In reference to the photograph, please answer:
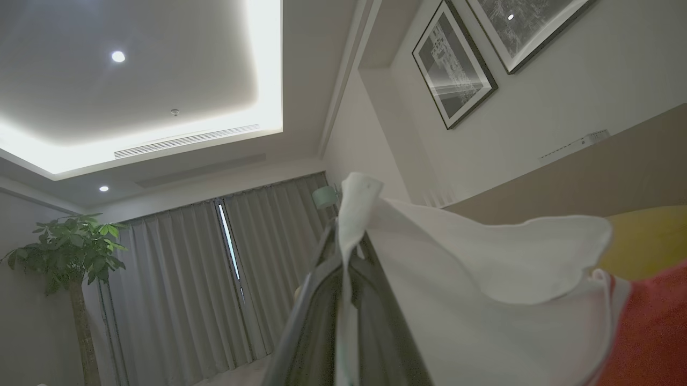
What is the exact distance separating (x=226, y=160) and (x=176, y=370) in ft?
8.03

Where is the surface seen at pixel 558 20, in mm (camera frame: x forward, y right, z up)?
(931, 810, 697)

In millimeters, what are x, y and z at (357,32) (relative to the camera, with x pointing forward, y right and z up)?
(1838, 96, 1228)

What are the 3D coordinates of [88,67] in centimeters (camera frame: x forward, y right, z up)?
(166.3, -172.2, 93.2)

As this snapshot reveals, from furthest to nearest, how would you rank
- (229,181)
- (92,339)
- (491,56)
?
(229,181), (92,339), (491,56)

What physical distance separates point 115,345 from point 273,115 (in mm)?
3040

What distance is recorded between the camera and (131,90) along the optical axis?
6.434 feet

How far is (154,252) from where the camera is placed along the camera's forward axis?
3.08 m

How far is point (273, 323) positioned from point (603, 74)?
3.43 meters

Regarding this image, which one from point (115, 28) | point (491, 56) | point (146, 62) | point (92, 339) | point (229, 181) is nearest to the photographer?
point (491, 56)

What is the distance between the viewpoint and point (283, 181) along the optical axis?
3573 mm

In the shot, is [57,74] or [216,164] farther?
[216,164]

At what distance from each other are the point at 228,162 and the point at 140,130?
3.201 feet

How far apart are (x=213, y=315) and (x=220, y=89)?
248.2cm

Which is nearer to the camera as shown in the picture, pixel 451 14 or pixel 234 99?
pixel 451 14

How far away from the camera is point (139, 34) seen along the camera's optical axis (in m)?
1.60

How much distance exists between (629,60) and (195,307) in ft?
12.67

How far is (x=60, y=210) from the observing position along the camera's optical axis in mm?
2620

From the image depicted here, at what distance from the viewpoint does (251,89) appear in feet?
7.82

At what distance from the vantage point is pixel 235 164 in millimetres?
3311

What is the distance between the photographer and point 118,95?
1.96 m

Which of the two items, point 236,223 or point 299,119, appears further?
point 236,223

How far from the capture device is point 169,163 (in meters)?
2.81
